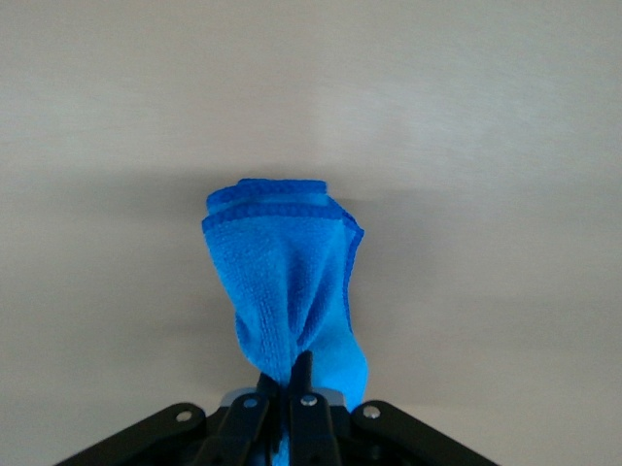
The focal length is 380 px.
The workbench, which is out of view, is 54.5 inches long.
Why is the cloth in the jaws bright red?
It's actually blue.
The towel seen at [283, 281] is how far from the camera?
0.149 metres
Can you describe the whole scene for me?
A black gripper reaches in from the bottom edge and holds a soft blue cloth with darker blue edging. Behind it is a plain greyish-beige surface with soft shadows around the cloth. Nothing else is in view.
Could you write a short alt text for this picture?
A robot gripper pinches a blue cloth over a plain, pale surface.
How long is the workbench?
The workbench is 54.5 inches long.
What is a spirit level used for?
It is used to check whether a surface is perfectly horizontal or vertical.
